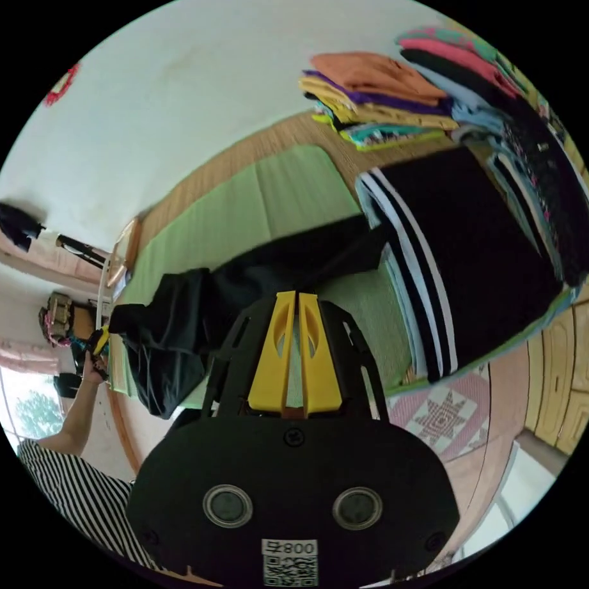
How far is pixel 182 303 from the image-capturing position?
52.6cm

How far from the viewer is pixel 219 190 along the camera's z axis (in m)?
0.62

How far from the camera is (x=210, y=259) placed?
547mm

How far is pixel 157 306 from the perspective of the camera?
0.59 m

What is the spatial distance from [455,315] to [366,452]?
274mm

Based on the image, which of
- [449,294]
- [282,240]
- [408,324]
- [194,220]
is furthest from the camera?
[194,220]

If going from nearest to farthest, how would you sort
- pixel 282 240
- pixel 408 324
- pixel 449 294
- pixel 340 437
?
pixel 340 437
pixel 449 294
pixel 408 324
pixel 282 240

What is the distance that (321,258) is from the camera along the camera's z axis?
1.302 ft

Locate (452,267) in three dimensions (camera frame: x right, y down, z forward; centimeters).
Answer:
(23.6, -4.3, 20.6)

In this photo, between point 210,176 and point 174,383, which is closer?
point 174,383

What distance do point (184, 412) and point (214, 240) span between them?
593 millimetres

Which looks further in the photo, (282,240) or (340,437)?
(282,240)

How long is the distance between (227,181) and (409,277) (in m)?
0.72

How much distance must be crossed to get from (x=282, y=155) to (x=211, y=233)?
1.251 feet

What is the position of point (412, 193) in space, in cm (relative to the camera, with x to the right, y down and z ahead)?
(19.7, -17.0, 23.6)

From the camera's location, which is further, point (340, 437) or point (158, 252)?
point (158, 252)

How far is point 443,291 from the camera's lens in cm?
21.2

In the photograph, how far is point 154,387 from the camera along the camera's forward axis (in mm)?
502

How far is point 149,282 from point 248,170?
0.67 m

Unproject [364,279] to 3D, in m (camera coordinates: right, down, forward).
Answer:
(0.146, -0.033, 0.361)

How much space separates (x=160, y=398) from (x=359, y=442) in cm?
78.2

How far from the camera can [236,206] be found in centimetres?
55.5

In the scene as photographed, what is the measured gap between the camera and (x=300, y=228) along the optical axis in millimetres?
442
